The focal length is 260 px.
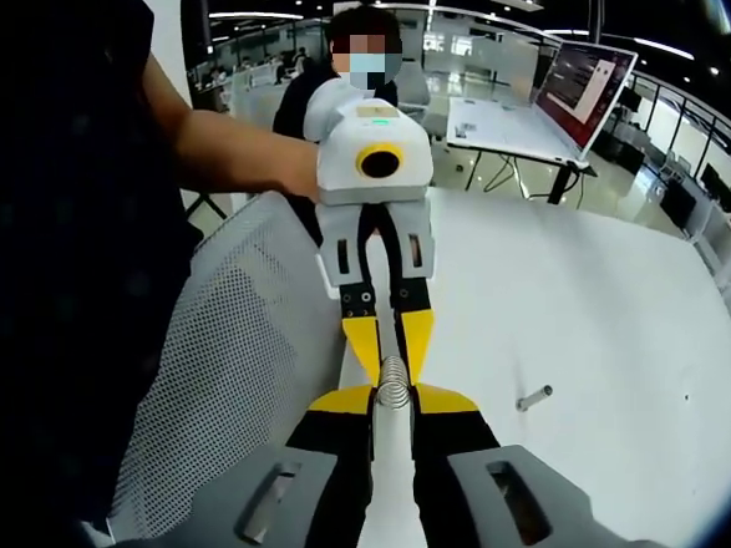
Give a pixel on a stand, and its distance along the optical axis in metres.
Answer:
[537,399], 0.192 metres

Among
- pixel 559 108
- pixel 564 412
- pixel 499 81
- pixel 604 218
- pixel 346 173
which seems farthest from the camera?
pixel 499 81

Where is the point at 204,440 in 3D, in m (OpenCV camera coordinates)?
(-0.129, 0.130, 0.148)

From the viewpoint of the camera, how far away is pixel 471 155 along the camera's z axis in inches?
94.56

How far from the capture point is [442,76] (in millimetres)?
4047

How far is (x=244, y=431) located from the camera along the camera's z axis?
183mm

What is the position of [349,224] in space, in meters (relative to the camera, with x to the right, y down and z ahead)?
(-0.011, -0.034, 0.179)

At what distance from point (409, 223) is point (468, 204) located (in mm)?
348

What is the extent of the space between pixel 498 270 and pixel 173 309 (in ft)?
1.294

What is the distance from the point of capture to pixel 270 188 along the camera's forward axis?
0.842 feet

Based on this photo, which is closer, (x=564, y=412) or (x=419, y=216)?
(x=419, y=216)

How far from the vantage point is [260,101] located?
1187mm

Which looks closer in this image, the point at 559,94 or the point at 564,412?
the point at 564,412

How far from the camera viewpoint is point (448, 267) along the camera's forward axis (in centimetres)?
36.7

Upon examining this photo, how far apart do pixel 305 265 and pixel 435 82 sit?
490.8 cm

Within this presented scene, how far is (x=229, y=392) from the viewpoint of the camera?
18.3cm

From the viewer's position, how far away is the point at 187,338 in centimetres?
16.0

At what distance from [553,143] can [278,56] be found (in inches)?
204.71
